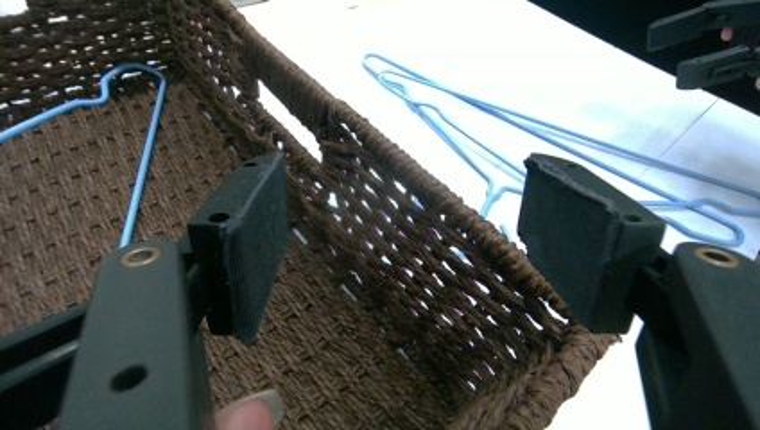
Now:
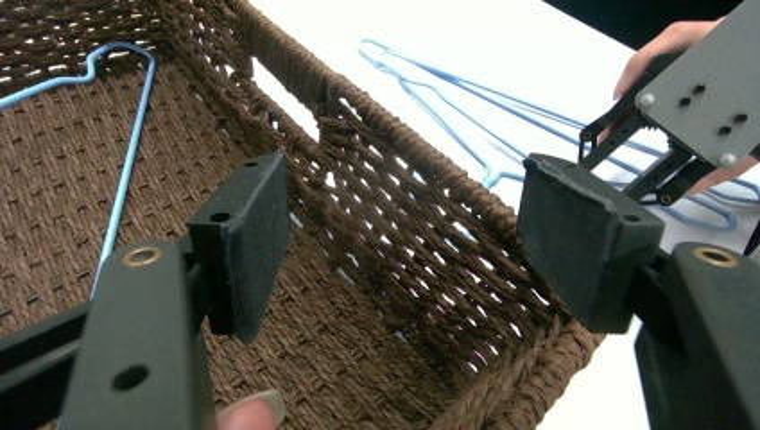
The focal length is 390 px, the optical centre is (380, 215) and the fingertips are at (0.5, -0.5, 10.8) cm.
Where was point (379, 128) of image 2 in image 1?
[377, 153]
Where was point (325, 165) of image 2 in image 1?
[327, 186]
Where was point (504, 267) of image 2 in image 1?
[499, 292]
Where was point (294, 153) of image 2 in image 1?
[298, 173]
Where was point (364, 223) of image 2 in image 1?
[365, 243]
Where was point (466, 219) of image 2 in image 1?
[462, 244]
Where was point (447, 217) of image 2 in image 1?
[443, 242]
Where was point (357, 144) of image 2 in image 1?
[357, 167]
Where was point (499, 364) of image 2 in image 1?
[495, 386]
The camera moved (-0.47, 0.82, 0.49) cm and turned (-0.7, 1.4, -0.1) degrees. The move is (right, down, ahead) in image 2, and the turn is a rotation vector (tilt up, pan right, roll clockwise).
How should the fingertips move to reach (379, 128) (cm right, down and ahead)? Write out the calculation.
In image 1: (377, 153)
Lens distortion: small
With the camera's turn undone = (377, 153) rotated by (0.7, -1.4, 0.1) degrees = (368, 148)
Disparity in y = 148 - 128 = 20 px
Pixels from centre = 148 - 215 = -67 px
Depth = (focal length * move down - pixels from centre * move ahead) / disparity = (390 * 0.82 - (-67) * 0.49) / 20 = (319.8 - (-32.83)) / 20 = 352.63 / 20 = 17.6 cm
Right of the camera = (x - centre x) * depth / focal length = (379 - 380) * 17.6 / 390 = 0.0 cm
Down from the camera = (y - centre y) * depth / focal length = (128 - 215) * 17.6 / 390 = -3.9 cm
Offset = (right, down, depth) - fingertips = (0.0, -3.9, 17.6) - (0.5, -0.5, 10.8) = (-0.5, -3.4, 6.8) cm
Would closing now pinch that exact spot? no
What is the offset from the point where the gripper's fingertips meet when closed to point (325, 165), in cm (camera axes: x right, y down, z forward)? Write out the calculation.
In image 1: (327, 186)
Lens distortion: small
With the camera's turn undone = (327, 186) rotated by (0.7, -1.4, 0.1) degrees = (317, 181)
Disparity in y = 181 - 165 = 16 px
Pixels from centre = 181 - 215 = -34 px
Depth = (focal length * move down - pixels from centre * move ahead) / disparity = (390 * 0.82 - (-34) * 0.49) / 16 = (319.8 - (-16.66)) / 16 = 336.46 / 16 = 21.0 cm
Right of the camera = (x - centre x) * depth / focal length = (325 - 380) * 21.0 / 390 = -3.0 cm
Down from the camera = (y - centre y) * depth / focal length = (165 - 215) * 21.0 / 390 = -2.7 cm
Offset = (right, down, depth) - fingertips = (-3.0, -2.7, 21.0) - (0.5, -0.5, 10.8) = (-3.5, -2.2, 10.2) cm
Would closing now pinch that exact spot? no
